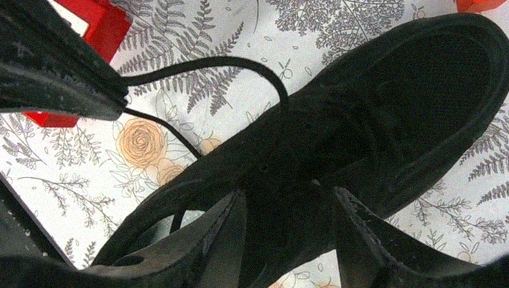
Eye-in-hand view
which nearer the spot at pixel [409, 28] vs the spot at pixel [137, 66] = spot at pixel [409, 28]
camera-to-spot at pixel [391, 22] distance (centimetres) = 23.6
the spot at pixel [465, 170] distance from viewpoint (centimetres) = 22.8
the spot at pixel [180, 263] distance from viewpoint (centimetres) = 7.2
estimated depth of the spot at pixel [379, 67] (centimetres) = 17.9
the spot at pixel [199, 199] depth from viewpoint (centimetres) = 16.9
